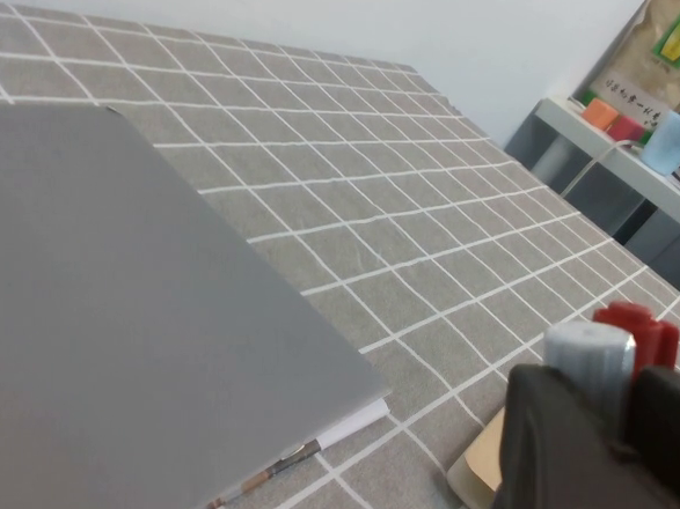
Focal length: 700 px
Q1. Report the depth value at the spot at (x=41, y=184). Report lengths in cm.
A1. 29.7 centimetres

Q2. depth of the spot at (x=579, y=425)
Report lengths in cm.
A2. 8.7 centimetres

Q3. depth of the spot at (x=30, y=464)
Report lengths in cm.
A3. 19.6 centimetres

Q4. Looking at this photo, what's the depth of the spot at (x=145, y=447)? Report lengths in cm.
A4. 21.9 centimetres

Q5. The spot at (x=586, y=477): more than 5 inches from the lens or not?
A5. No

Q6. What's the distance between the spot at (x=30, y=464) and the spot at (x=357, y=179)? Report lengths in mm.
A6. 309 millimetres

